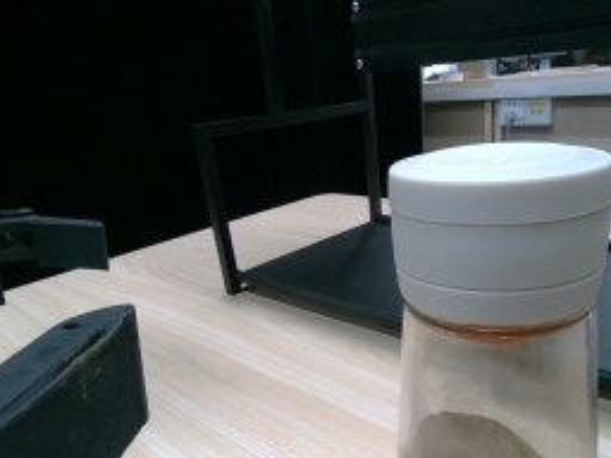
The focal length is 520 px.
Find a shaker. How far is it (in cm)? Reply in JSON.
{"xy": [497, 359], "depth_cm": 13.0}
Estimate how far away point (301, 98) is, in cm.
150.9
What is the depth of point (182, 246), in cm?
57.0
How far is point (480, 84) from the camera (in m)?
1.767
